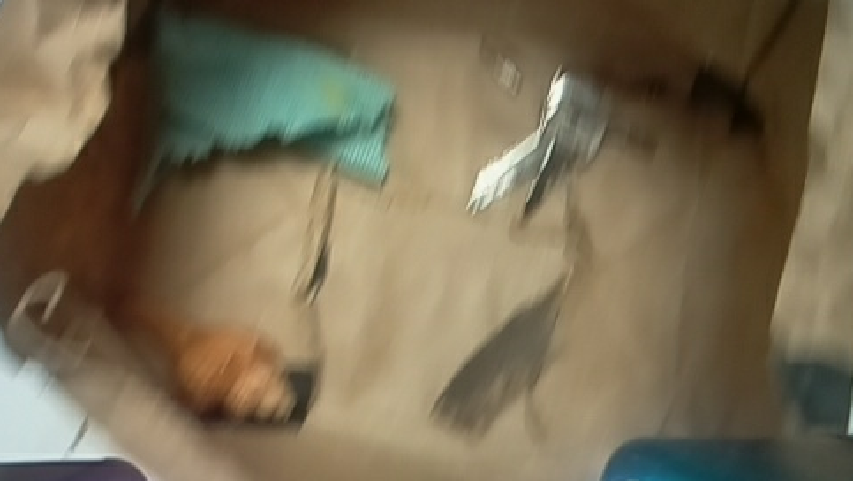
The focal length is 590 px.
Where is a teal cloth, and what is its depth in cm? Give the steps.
Position in the image: (241, 87)
Edge pixels: (164, 88), (390, 111)
Apparent size = √((390 - 164)² + (111 - 88)²) = 227 px
Real size ≈ 8.9 cm
Distance from the camera = focal length × real size / apparent size = 590 × 8.9 / 227 = 23.1 cm
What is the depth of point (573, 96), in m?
0.244
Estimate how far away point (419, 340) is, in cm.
24.1
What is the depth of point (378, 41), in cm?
24.8
